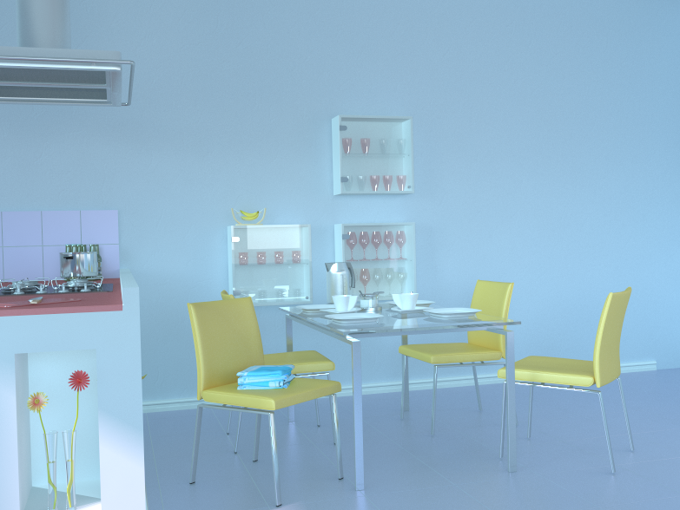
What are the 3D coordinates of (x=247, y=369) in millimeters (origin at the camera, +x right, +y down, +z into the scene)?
(-354, 440, 2965)

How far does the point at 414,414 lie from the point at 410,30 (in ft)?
7.49

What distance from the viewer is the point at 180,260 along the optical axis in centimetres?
430

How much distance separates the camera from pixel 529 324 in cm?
492

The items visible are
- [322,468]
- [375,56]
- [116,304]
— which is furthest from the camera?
[375,56]

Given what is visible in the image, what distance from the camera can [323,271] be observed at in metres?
4.53

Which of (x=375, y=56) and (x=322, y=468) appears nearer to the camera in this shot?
(x=322, y=468)

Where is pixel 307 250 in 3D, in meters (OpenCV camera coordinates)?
(-0.18, -0.03, 4.34)

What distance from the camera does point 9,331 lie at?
2.23 meters

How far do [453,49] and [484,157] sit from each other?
688 mm

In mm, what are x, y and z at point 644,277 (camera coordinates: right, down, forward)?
(2038, 148, 5153)

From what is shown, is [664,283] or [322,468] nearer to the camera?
[322,468]

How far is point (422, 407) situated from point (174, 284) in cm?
153

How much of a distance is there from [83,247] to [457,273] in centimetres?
221

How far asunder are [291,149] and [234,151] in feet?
1.08

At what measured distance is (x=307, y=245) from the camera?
4.34m

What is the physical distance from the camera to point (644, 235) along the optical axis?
515 cm

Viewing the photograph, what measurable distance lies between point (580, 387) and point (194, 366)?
2.30 meters

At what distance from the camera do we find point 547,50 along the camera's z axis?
194 inches

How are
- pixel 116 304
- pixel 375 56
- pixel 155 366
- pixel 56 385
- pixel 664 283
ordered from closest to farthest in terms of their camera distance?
pixel 116 304 → pixel 56 385 → pixel 155 366 → pixel 375 56 → pixel 664 283

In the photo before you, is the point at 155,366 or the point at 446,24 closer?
the point at 155,366

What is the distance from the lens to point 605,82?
5.05 metres

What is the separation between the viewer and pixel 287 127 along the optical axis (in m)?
4.46
